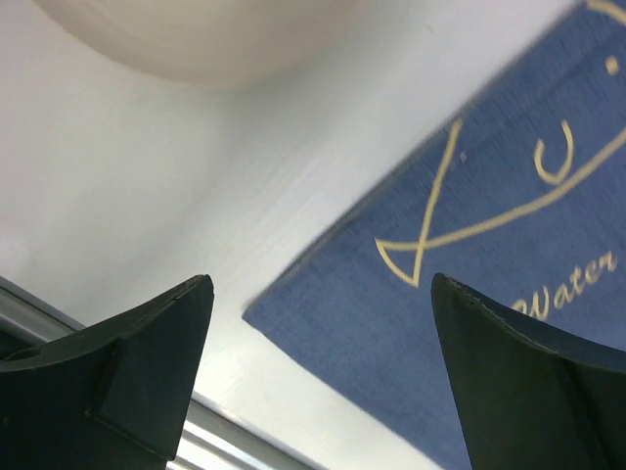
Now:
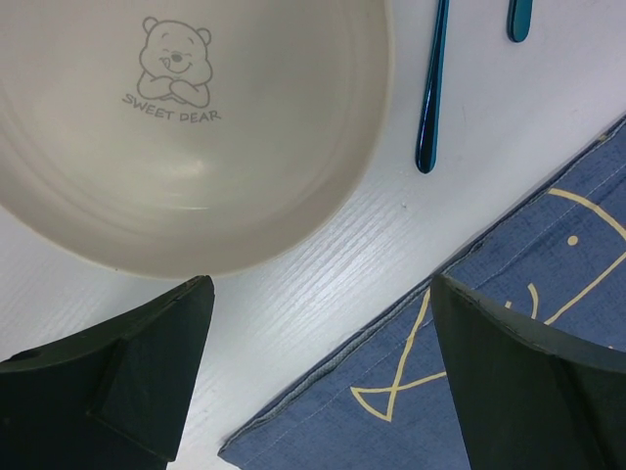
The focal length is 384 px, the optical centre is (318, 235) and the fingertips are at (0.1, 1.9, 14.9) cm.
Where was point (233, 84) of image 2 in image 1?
out of view
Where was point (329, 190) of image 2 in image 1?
out of view
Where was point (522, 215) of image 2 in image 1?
[556, 33]
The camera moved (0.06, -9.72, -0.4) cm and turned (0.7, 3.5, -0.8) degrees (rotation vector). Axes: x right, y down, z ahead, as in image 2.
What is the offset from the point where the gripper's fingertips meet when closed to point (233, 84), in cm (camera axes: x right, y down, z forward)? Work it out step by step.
Same point in image 1: out of view, so can't triangulate
Depth ≈ 18.7 cm
Right of the camera = (x - centre x) × depth / focal length = (233 - 318) × 18.7 / 384 = -4.1 cm
Down from the camera = (y - centre y) × depth / focal length = (84 - 235) × 18.7 / 384 = -7.4 cm
Offset = (right, down, depth) - fingertips = (-4.1, -7.4, 18.7) - (0.1, 1.9, 14.9) = (-4.2, -9.3, 3.8) cm
Between the fingers? no
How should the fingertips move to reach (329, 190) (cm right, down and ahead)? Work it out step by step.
Same point in image 1: out of view, so can't triangulate
Depth ≈ 20.1 cm
Right of the camera = (x - centre x) × depth / focal length = (329 - 318) × 20.1 / 384 = 0.6 cm
Down from the camera = (y - centre y) × depth / focal length = (190 - 235) × 20.1 / 384 = -2.4 cm
Offset = (right, down, depth) - fingertips = (0.6, -2.4, 20.1) - (0.1, 1.9, 14.9) = (0.5, -4.3, 5.2) cm
Between the fingers? no
